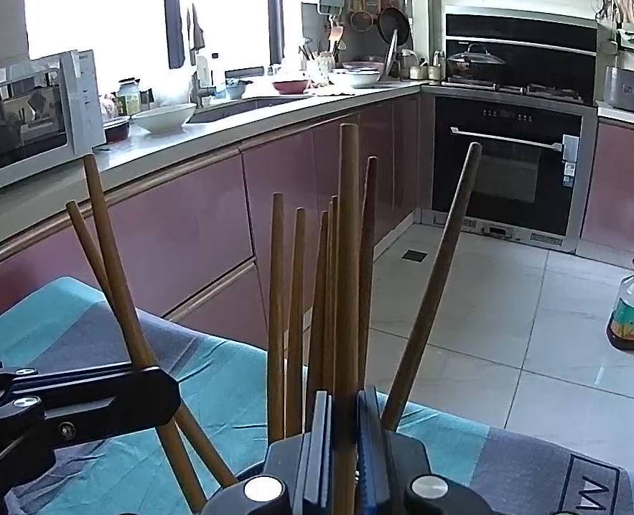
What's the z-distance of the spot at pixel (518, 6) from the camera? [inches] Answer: Approximately 84.2 in.
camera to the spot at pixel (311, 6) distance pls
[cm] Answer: About 212.1 cm from the camera.
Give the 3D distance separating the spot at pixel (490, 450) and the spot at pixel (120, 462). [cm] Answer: About 26.5 cm apart.
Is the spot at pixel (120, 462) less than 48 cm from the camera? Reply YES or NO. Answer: YES
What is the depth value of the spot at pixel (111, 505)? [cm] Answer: 24.4 cm, roughly.
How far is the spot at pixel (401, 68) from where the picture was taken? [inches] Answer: Roughly 94.7 in from the viewpoint.
